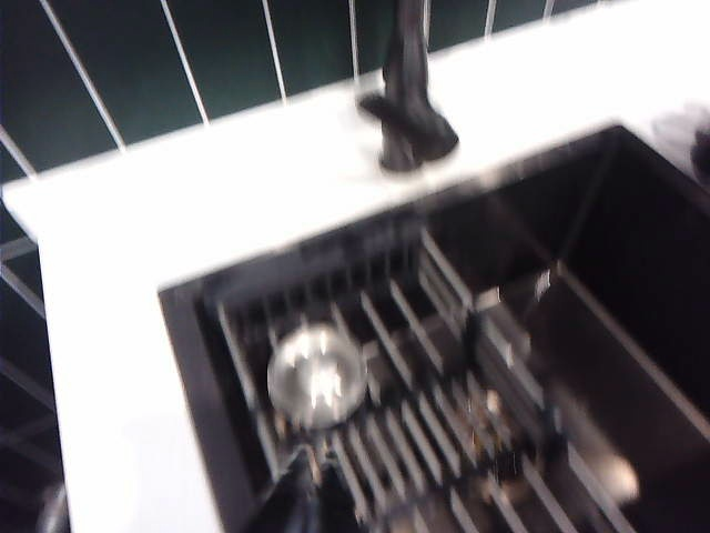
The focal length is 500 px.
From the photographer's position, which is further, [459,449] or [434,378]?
[434,378]

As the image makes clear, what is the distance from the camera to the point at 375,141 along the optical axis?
1.756 feet

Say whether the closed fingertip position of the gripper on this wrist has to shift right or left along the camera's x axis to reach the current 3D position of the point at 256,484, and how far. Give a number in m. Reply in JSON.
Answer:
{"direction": "left", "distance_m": 0.062}

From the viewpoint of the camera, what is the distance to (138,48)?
1.320ft

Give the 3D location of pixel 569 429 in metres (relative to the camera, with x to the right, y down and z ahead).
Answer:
(0.222, 0.174, 0.547)

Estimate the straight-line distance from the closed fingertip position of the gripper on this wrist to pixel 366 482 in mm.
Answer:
327

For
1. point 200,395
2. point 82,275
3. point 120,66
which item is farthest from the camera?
point 82,275

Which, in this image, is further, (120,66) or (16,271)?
(16,271)

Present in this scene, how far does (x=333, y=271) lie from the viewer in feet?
1.465

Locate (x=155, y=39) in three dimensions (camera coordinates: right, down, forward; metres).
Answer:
(-0.166, -0.182, 0.403)

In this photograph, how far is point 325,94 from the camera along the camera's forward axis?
1.659 feet

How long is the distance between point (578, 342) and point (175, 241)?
0.467m

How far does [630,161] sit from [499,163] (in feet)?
0.446

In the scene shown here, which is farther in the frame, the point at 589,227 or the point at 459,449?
the point at 589,227

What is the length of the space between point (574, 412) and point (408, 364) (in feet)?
0.738

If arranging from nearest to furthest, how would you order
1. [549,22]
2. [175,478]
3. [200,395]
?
[175,478], [200,395], [549,22]

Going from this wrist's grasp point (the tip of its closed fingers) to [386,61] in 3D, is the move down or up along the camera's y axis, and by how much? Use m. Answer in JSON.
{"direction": "up", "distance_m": 0.213}

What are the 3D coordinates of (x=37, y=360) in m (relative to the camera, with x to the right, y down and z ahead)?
(-0.387, 0.109, 0.597)

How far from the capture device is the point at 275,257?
439 millimetres

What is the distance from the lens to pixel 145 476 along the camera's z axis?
33.6 centimetres

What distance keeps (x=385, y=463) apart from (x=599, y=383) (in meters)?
0.306

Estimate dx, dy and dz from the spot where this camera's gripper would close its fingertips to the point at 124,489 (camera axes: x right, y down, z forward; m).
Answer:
(-0.148, 0.107, 0.237)

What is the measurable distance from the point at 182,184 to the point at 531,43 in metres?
0.410

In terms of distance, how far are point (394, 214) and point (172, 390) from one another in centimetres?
23.8

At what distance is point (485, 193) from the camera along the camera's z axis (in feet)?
1.632

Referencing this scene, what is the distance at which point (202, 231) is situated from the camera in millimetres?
468

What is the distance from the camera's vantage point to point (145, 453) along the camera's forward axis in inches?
13.61
